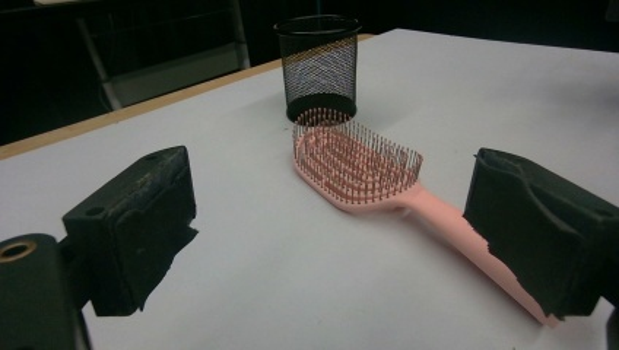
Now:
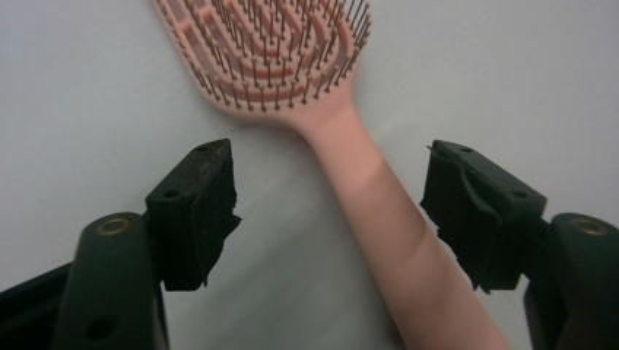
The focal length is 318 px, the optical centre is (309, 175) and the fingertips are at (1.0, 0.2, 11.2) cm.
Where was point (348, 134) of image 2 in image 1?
[430, 201]
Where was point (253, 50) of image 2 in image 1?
[363, 182]
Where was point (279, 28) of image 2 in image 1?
[373, 172]
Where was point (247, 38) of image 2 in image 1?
[359, 179]
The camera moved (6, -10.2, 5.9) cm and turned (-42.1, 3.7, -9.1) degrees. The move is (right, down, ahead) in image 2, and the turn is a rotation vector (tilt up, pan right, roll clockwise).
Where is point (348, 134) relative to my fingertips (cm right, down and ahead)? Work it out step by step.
Same point in image 1: (430, 201)
Lens distortion: small
Corrected for the turn = (430, 201) rotated by (42.1, -3.7, 9.1) degrees = (445, -40)
Parallax in y = -40 - 134 = -174 px
Pixels from centre = -40 - 175 = -215 px
Depth = (focal length * move down - pixels from centre * move ahead) / parallax = (318 * (-10.2) - (-215) * 5.9) / (-174) = (-3243.6 - (-1268.5)) / (-174) = -1975.1 / (-174) = 11.4 cm
Right of the camera = (x - centre x) * depth / focal length = (348 - 309) * 11.4 / 318 = 1.4 cm
Down from the camera = (y - centre y) * depth / focal length = (134 - 175) * 11.4 / 318 = -1.5 cm
From the fingertips = (right, down, depth) - fingertips = (1.4, -1.5, 11.4) - (1.0, 0.2, 11.2) = (0.4, -1.7, 0.2) cm
Between the fingers? maybe
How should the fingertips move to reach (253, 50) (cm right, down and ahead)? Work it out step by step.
Same point in image 1: (363, 182)
Lens distortion: small
Corrected for the turn = (363, 182) rotated by (42.1, -3.7, 9.1) degrees = (375, -86)
Parallax in y = -86 - 50 = -136 px
Pixels from centre = -86 - 175 = -261 px
Depth = (focal length * move down - pixels from centre * move ahead) / parallax = (318 * (-10.2) - (-261) * 5.9) / (-136) = (-3243.6 - (-1539.9)) / (-136) = -1703.7 / (-136) = 12.5 cm
Right of the camera = (x - centre x) * depth / focal length = (253 - 309) * 12.5 / 318 = -2.2 cm
Down from the camera = (y - centre y) * depth / focal length = (50 - 175) * 12.5 / 318 = -4.9 cm
From the fingertips = (right, down, depth) - fingertips = (-2.2, -4.9, 12.5) - (1.0, 0.2, 11.2) = (-3.2, -5.1, 1.3) cm
Between the fingers? no
